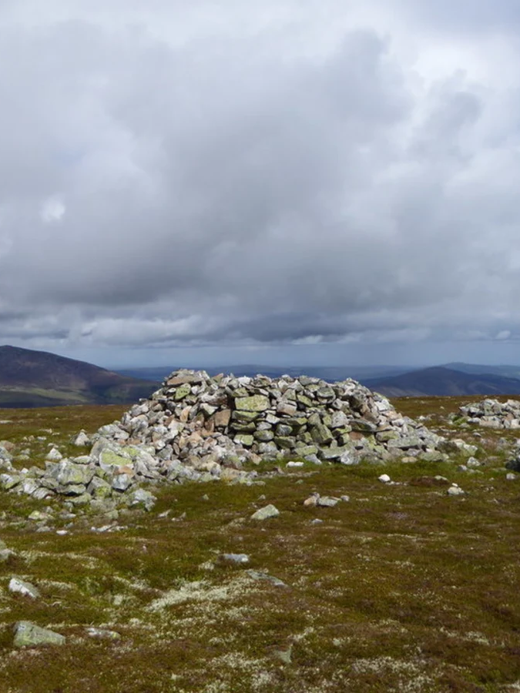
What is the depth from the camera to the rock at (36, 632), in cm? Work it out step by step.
Opposite edges: (13, 637), (65, 637)
Physical size parallel to the image plane ≈ 29.9 cm
Size in pixels = 65 - 13 = 52 px
Focal length ≈ 850 px
Distance from the camera = focal length × physical size / size in pixels = 850 × 29.9 / 52 = 488.8 cm
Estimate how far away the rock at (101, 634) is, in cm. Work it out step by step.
Opposite edges: (86, 632), (120, 637)
Physical size parallel to the image plane ≈ 20.2 cm
Size in pixels = √((120 - 86)² + (637 - 632)²) = 34 px
Distance from the camera = focal length × physical size / size in pixels = 850 × 20.2 / 34 = 505.0 cm
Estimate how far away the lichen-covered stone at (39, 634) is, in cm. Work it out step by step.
Opposite edges: (13, 637), (65, 637)
Physical size parallel to the image plane ≈ 29.9 cm
Size in pixels = 65 - 13 = 52 px
Distance from the camera = focal length × physical size / size in pixels = 850 × 29.9 / 52 = 488.8 cm
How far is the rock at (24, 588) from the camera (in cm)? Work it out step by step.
Opposite edges: (7, 584), (40, 595)
Physical size parallel to the image plane ≈ 23.6 cm
Size in pixels = √((40 - 7)² + (595 - 584)²) = 35 px
Distance from the camera = focal length × physical size / size in pixels = 850 × 23.6 / 35 = 573.1 cm
